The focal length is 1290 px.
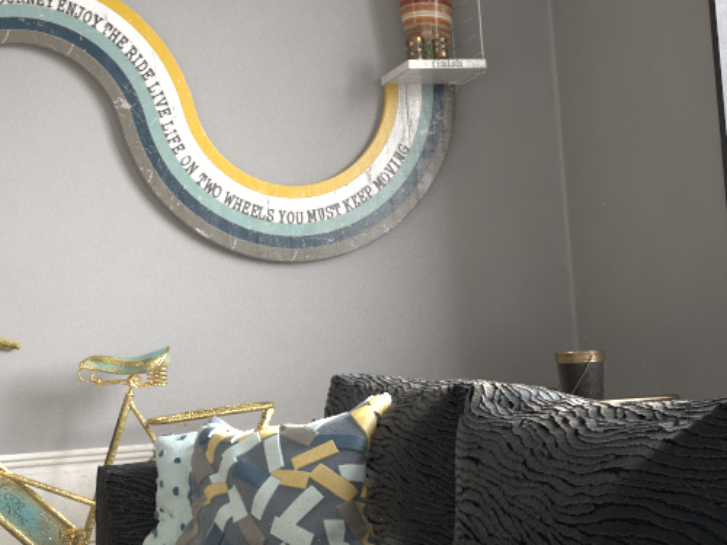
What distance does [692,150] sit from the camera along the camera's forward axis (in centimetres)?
364

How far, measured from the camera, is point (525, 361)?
428 cm

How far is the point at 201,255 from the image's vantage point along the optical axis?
397cm

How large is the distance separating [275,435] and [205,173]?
51.7 inches

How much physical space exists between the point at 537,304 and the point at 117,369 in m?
1.45

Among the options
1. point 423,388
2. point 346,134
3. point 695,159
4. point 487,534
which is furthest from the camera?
point 346,134

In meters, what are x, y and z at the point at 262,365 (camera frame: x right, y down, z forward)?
(-0.32, 0.29, 4.01)

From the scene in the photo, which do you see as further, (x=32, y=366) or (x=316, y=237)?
(x=316, y=237)

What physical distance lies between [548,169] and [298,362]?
1.07 metres

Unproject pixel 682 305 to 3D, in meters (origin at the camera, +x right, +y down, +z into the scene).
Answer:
(0.89, 0.09, 3.73)

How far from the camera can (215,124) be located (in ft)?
13.2

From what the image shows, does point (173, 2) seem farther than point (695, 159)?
Yes

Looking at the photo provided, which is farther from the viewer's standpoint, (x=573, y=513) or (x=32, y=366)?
(x=32, y=366)

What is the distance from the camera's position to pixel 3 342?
3398 millimetres

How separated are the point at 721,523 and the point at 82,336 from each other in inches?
98.4

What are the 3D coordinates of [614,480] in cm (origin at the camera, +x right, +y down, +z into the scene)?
(34, 28, 181)

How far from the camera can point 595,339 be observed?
13.8 feet

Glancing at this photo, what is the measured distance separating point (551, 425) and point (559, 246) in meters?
2.27

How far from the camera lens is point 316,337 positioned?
4.07 meters

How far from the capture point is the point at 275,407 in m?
4.01

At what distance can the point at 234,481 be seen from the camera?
2.83 meters

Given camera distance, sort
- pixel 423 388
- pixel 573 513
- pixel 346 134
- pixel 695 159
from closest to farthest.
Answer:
pixel 573 513 < pixel 423 388 < pixel 695 159 < pixel 346 134

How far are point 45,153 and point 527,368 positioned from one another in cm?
170
